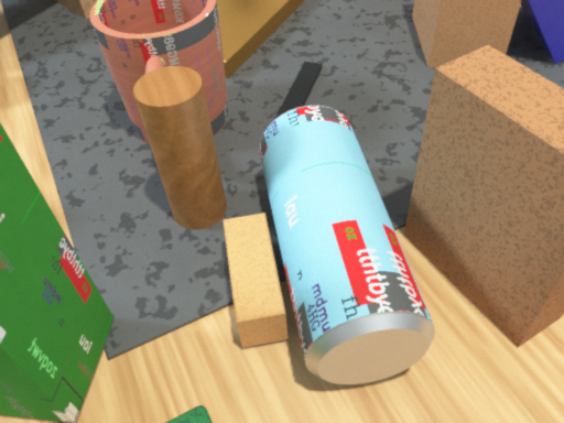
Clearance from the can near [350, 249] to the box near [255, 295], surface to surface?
approximately 0.004 meters
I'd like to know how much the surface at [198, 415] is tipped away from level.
approximately 1 deg
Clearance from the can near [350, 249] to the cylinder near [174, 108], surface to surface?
approximately 0.023 meters
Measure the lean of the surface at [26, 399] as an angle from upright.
approximately 0 deg
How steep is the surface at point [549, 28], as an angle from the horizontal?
approximately 90 deg
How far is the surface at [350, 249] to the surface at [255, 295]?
approximately 0.050 meters
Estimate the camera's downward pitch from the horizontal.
approximately 49 deg
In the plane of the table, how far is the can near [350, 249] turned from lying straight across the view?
approximately 80 deg
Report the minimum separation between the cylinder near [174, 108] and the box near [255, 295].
approximately 0.020 meters
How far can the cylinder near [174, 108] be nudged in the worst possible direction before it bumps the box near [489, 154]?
approximately 0.099 meters
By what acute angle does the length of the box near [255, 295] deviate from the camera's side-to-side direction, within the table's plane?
approximately 80 deg
